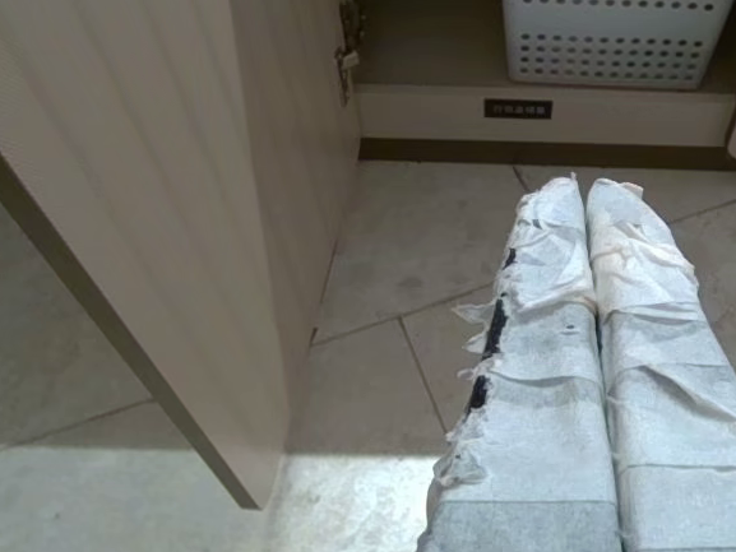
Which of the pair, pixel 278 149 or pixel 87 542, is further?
pixel 87 542

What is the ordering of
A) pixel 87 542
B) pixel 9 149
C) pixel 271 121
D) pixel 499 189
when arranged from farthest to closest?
pixel 499 189, pixel 87 542, pixel 271 121, pixel 9 149

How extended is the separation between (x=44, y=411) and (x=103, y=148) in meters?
0.522

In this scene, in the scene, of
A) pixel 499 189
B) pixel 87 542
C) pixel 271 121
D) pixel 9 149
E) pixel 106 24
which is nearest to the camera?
pixel 9 149

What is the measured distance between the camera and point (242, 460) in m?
0.640

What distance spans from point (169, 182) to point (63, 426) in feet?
1.491

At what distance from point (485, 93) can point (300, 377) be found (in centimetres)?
34.4

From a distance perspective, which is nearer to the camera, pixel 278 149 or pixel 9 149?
pixel 9 149

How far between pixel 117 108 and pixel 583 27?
0.570 meters

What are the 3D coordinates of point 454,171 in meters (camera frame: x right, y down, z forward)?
(0.102, -0.121, 0.950)

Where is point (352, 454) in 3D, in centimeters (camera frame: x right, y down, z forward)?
(-1.1, 16.4, 78.1)

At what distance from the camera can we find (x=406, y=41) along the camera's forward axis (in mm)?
960

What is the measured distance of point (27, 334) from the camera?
893 millimetres

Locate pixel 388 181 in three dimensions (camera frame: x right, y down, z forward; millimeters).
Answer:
(26, -108, 951)

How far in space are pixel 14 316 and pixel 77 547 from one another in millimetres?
260

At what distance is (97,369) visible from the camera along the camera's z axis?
0.862 metres

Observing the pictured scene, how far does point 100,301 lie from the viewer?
40.9 centimetres

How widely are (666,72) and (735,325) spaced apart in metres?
0.288

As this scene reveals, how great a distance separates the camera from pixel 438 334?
0.838 metres

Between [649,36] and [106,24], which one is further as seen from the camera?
[649,36]

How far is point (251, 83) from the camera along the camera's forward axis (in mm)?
577

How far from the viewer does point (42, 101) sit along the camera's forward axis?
34.4 centimetres

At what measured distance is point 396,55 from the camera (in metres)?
0.953
